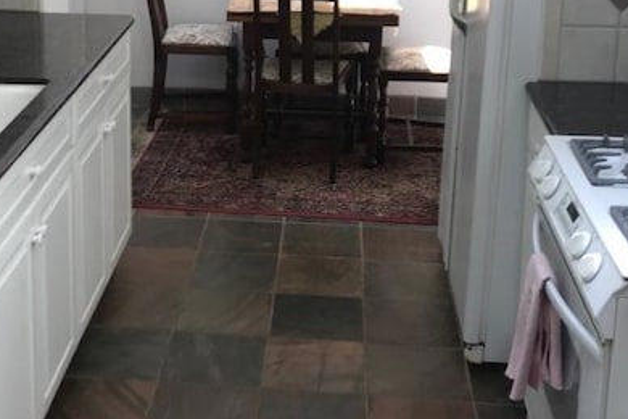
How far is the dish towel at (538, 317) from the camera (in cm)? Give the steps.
Opposite edges: (531, 253), (537, 389)
Real size ≈ 29.7 cm
Apparent size = √((537 - 531)² + (389 - 253)²) = 136 px
Focal length ≈ 1110 px
Depth = focal length · real size / apparent size = 1110 · 29.7 / 136 = 242.4 cm
